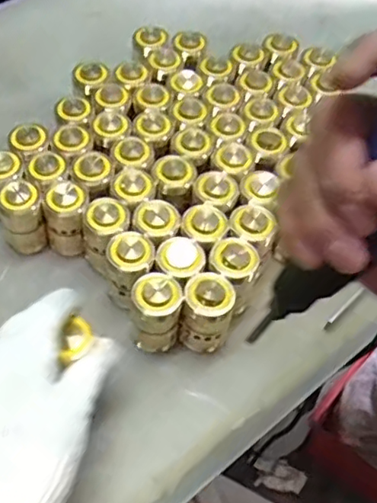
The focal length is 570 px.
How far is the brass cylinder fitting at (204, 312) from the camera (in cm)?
44.9
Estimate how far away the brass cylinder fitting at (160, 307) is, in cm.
44.8
